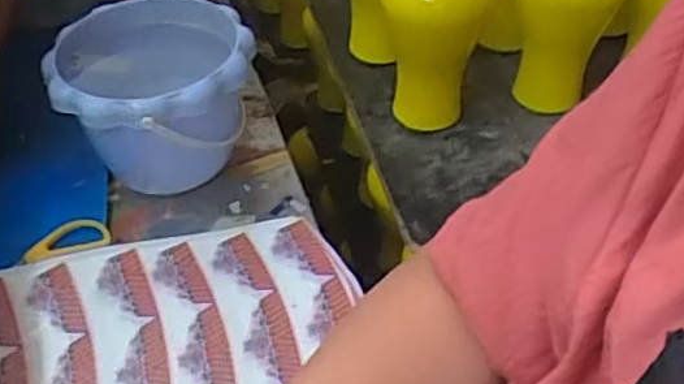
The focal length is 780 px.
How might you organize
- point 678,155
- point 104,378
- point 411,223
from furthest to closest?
point 411,223 > point 104,378 > point 678,155

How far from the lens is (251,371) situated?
51.4cm

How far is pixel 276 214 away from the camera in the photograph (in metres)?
0.623

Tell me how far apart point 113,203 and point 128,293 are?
0.344ft

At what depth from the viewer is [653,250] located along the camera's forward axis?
0.268 metres

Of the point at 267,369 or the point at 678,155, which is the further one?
the point at 267,369

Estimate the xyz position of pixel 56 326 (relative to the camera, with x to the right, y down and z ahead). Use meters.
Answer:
(-0.203, 0.095, 0.541)

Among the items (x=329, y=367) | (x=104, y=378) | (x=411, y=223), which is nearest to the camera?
(x=329, y=367)

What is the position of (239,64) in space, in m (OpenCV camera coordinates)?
(-0.078, -0.096, 0.589)

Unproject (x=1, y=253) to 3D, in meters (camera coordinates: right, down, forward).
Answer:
(-0.275, 0.049, 0.615)

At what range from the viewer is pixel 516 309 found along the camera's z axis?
35.0cm

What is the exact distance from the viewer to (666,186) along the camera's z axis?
26.7 cm

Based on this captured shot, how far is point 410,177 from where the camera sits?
2.473ft

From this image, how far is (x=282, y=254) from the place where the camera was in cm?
58.5

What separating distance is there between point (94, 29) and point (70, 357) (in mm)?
280

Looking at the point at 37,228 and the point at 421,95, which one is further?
the point at 421,95

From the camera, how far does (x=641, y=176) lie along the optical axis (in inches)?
10.61

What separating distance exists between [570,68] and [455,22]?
5.66 inches

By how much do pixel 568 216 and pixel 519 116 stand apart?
539 mm

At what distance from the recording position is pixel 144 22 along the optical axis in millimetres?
655

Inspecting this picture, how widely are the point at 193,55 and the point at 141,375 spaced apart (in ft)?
0.919

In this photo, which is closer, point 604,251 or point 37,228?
point 604,251

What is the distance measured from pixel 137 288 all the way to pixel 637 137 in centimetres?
39.6
